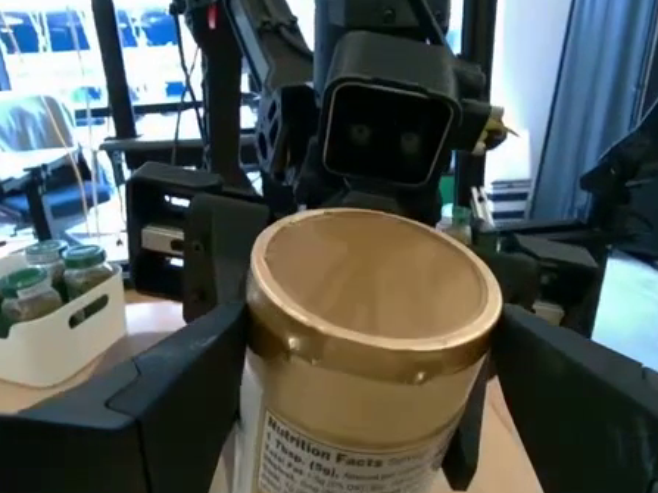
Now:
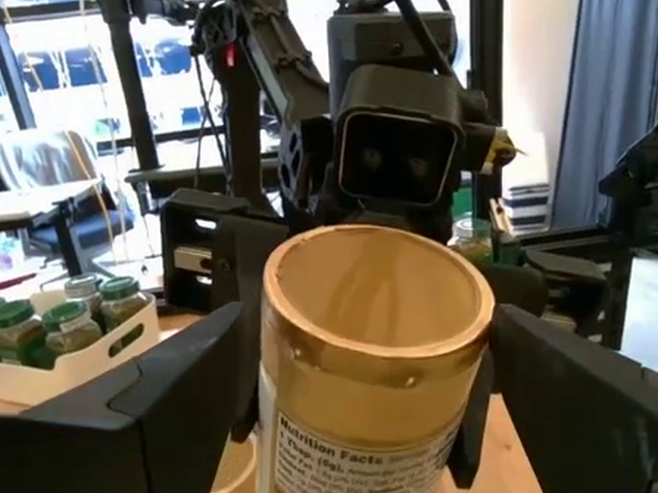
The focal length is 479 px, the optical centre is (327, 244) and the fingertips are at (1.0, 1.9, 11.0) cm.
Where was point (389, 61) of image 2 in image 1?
[380, 28]
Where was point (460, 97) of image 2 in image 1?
[456, 71]
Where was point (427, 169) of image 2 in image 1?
[418, 148]
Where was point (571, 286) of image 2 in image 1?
[560, 273]
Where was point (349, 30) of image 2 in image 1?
out of view
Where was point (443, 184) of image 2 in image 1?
[435, 163]
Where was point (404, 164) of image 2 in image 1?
[394, 141]
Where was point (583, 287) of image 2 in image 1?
[574, 275]
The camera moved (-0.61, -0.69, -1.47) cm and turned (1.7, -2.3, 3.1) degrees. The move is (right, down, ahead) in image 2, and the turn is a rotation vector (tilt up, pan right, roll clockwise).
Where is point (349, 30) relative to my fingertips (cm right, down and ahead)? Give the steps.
Match in image 1: out of view, so can't triangulate
Estimated depth ≈ 22.4 cm
Right of the camera = (x - centre x) · depth / focal length = (349 - 327) · 22.4 / 479 = 1.0 cm
Down from the camera = (y - centre y) · depth / focal length = (30 - 244) · 22.4 / 479 = -10.0 cm
From the fingertips = (right, down, depth) - fingertips = (1.0, -10.0, 22.4) - (1.0, 1.9, 11.0) = (0.0, -11.9, 11.4) cm
If I closed now, would that point be between the fingertips? no
